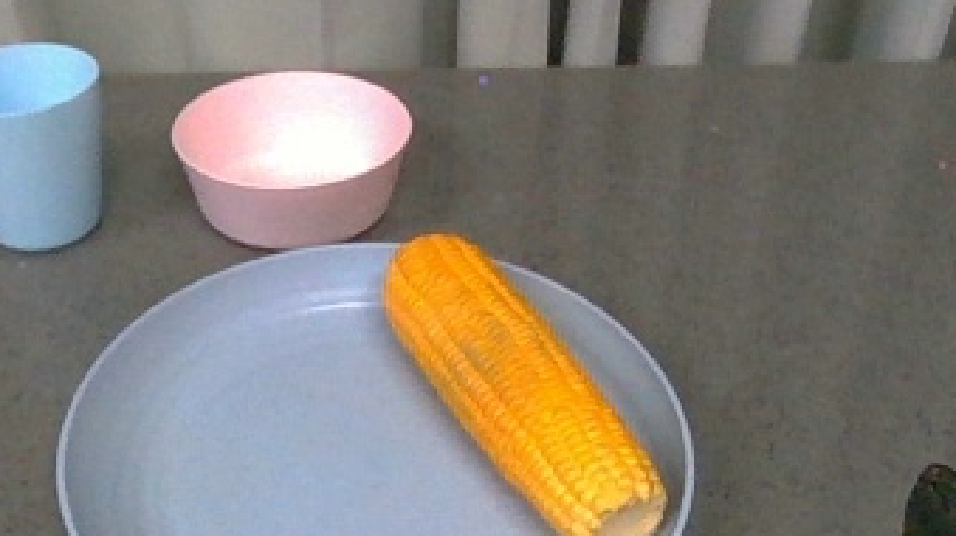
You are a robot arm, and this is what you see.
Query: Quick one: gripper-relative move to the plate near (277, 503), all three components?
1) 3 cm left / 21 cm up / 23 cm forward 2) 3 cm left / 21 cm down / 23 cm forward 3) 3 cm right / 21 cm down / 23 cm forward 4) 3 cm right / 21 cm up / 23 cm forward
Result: 2
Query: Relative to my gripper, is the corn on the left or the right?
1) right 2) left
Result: 1
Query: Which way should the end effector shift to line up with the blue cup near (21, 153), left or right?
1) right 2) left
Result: 2
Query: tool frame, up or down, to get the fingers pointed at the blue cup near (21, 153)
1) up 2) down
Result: 2
